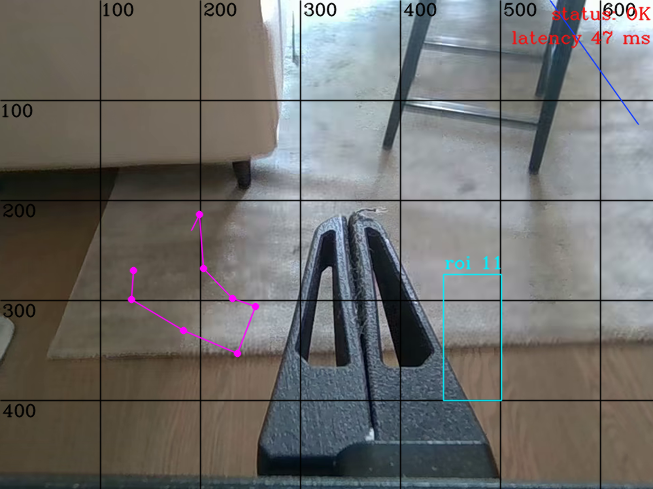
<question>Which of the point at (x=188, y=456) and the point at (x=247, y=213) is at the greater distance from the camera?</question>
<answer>The point at (x=247, y=213) is more distant.</answer>
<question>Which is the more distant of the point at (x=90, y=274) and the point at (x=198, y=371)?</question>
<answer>It's the point at (x=90, y=274).</answer>
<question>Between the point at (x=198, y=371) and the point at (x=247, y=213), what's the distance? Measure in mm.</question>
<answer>Around 396 millimeters.</answer>
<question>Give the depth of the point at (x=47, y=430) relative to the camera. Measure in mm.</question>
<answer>That's 729 millimeters.</answer>
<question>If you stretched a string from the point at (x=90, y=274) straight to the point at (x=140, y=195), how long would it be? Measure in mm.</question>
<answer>I'd say 244 millimeters.</answer>
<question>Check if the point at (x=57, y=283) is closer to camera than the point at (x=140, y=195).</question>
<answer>yes</answer>
